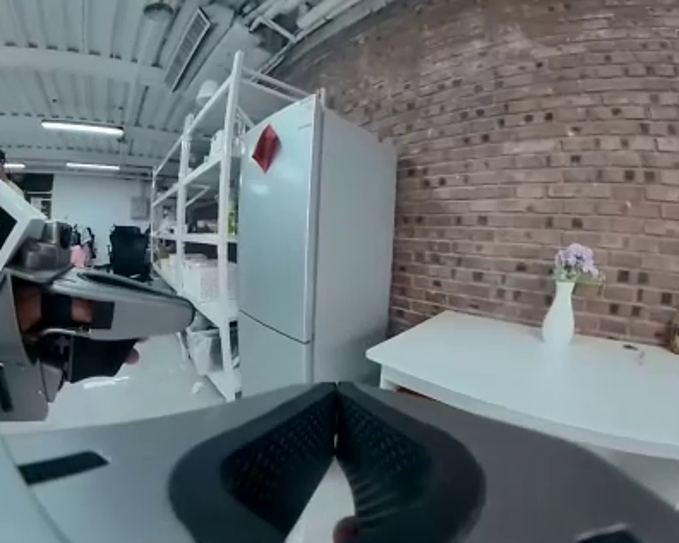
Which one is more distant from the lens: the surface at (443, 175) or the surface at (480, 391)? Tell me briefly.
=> The surface at (443, 175), I'd say.
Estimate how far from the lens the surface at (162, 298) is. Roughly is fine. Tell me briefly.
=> Its depth is about 17 cm.
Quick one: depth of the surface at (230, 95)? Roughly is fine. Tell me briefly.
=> Its depth is about 110 cm.
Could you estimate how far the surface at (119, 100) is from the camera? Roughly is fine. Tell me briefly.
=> I'd say 271 cm.
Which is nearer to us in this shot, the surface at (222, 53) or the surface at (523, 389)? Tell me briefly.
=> The surface at (523, 389) is in front.
